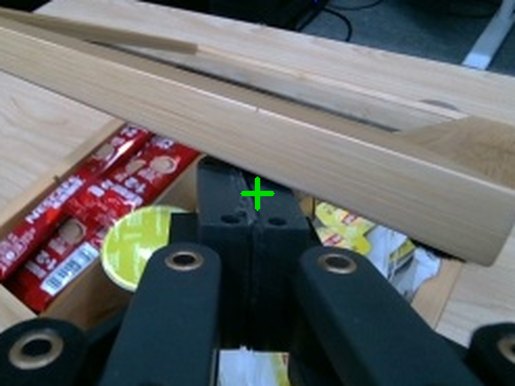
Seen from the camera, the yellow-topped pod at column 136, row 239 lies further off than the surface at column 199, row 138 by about 11.8 cm.
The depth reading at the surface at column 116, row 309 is 24.8 cm.
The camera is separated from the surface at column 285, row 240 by 8.1 cm.
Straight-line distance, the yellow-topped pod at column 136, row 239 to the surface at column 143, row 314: 16.8 cm.
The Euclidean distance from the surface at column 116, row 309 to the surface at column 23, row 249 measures 6.1 cm.
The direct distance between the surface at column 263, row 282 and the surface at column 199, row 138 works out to 3.8 cm.
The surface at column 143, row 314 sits 6.0 cm from the camera.
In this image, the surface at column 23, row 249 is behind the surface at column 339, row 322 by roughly 17.2 cm.
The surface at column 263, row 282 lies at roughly 8.3 cm from the camera.
